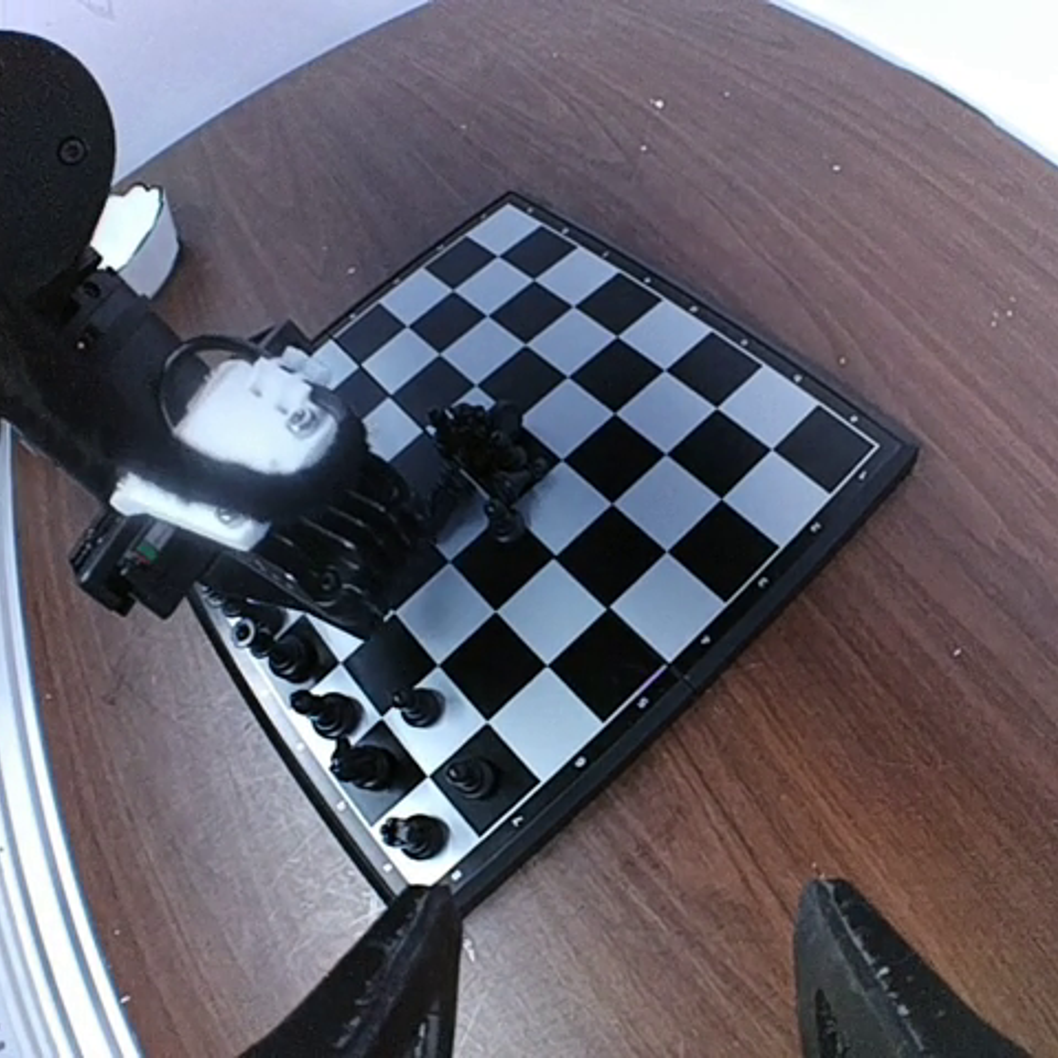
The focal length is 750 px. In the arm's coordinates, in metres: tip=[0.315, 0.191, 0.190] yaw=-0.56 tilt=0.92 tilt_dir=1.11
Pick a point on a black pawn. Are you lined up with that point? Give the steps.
Black pawn: pixel (419, 836)
Where the gripper would land if it went straight down: (687, 908)
Offset right in the picture ≈ -0.096 m
Offset up in the picture ≈ 0.025 m
Picture right, in the arm's axes = (cos(yaw), sin(yaw)) = (cos(-0.56), sin(-0.56)) = (0.847, -0.531)
Picture up, in the arm's axes = (-sin(yaw), cos(yaw)) = (0.531, 0.847)
Move = offset right * picture right + offset up * picture up = -0.096 * (0.847, -0.531) + 0.025 * (0.531, 0.847) = (-0.068, 0.072) m
New position = tip + move = (0.315, 0.191) + (-0.068, 0.072) = (0.247, 0.263) m
Distance to move = sqrt((-0.068)^2 + 0.072^2) = 0.099 m
Lined up (within 0.02 m)? 0.099 >= 0.02, so no
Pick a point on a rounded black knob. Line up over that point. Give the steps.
Rounded black knob: pixel (362, 765)
Where the gripper would land if it went straight down: (687, 908)
Offset right in the picture ≈ -0.119 m
Offset up in the picture ≈ 0.051 m
Picture right, in the arm's axes = (cos(yaw), sin(yaw)) = (cos(-0.56), sin(-0.56)) = (0.847, -0.531)
Picture up, in the arm's axes = (-sin(yaw), cos(yaw)) = (0.531, 0.847)
Move = offset right * picture right + offset up * picture up = -0.119 * (0.847, -0.531) + 0.051 * (0.531, 0.847) = (-0.074, 0.106) m
New position = tip + move = (0.315, 0.191) + (-0.074, 0.106) = (0.241, 0.297) m
Distance to move = sqrt((-0.074)^2 + 0.106^2) = 0.129 m
Lined up already (within 0.02 m)? 0.129 >= 0.02, so no
